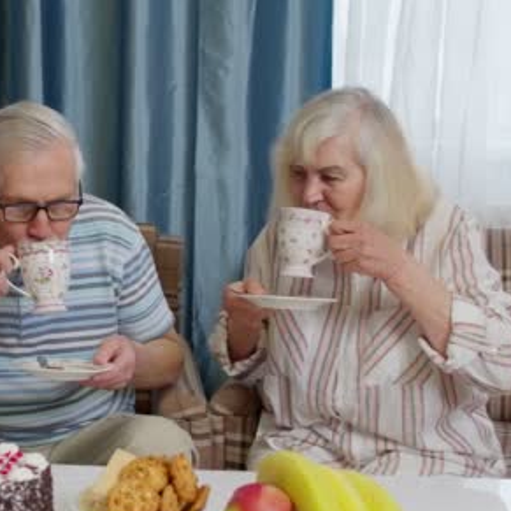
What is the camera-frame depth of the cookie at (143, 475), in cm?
133.8
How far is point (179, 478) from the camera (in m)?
1.334
